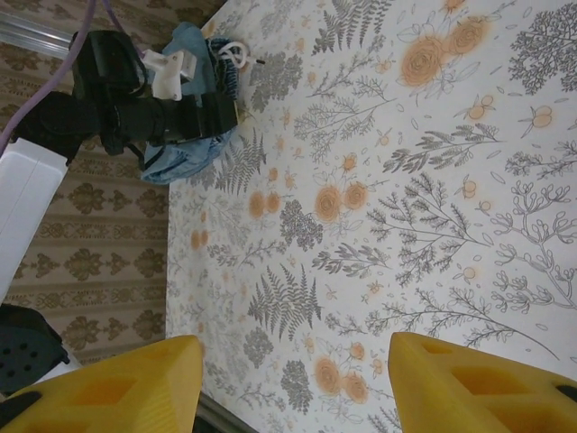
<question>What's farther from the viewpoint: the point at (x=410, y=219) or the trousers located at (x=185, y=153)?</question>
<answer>The trousers located at (x=185, y=153)</answer>
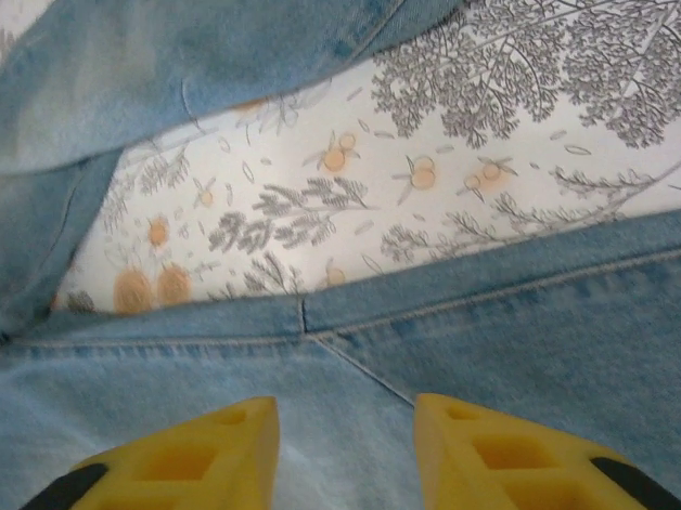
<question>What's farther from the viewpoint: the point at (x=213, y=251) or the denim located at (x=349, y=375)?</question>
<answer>The point at (x=213, y=251)</answer>
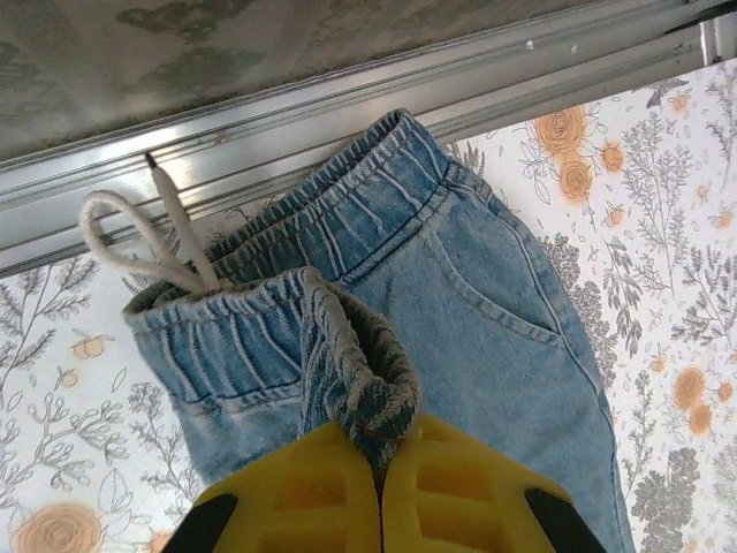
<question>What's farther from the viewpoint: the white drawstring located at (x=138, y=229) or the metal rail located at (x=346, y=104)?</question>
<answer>The metal rail</answer>
